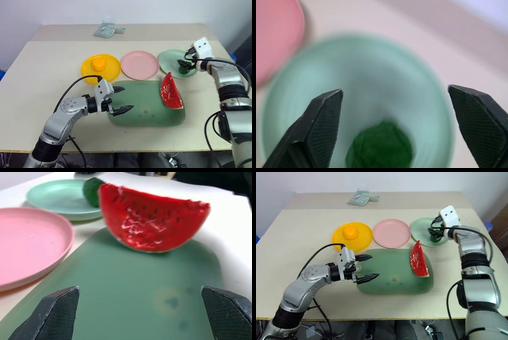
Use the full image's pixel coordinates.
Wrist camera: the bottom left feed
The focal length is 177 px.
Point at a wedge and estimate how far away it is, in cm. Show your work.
Location: (153, 219)
Opposite edges: (102, 212), (197, 231)
Apparent span = √((197 − 102)² + (231 − 212)²) = 97 px
True span ≈ 13.8 cm
Depth = focal length × true span ÷ apparent span = 177 × 13.8 ÷ 97 = 25.2 cm
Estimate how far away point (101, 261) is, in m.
0.252
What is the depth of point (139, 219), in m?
0.252
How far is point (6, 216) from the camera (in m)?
0.297
